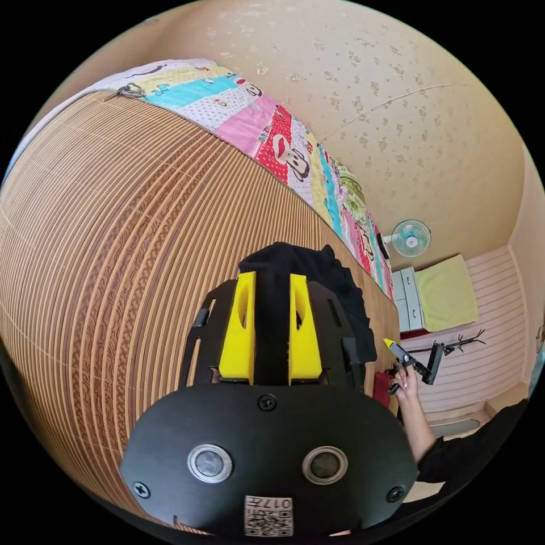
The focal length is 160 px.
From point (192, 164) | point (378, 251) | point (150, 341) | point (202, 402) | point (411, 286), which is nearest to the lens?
point (202, 402)

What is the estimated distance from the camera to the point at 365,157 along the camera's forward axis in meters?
0.86

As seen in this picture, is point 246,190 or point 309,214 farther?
point 309,214

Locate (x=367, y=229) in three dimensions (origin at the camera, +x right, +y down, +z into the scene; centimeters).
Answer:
(60.1, -31.8, 91.9)

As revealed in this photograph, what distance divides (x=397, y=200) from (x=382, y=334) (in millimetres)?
1221

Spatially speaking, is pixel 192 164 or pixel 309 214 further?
pixel 309 214

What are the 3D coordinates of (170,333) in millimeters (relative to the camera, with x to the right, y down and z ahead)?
(-114, 60, 146)

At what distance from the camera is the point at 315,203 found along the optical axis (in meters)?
0.48

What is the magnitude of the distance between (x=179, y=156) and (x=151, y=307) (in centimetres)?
23.8

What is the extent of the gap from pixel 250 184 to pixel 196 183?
11.4cm

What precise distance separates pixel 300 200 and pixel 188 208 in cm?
31.2

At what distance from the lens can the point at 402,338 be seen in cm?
188.8

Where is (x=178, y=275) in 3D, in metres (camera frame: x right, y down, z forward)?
(-0.113, -0.004, 0.168)

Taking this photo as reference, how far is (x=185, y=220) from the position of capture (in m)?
0.18

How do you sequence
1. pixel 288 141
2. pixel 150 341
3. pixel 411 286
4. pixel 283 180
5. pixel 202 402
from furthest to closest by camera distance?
pixel 411 286 > pixel 288 141 > pixel 283 180 > pixel 150 341 > pixel 202 402

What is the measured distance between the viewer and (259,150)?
34.8cm

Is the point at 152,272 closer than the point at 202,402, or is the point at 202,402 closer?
the point at 202,402

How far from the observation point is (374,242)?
1169 millimetres

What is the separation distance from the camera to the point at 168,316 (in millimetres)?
149

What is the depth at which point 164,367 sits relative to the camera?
131 millimetres

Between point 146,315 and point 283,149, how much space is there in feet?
1.96

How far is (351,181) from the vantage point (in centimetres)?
88.3

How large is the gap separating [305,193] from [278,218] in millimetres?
200
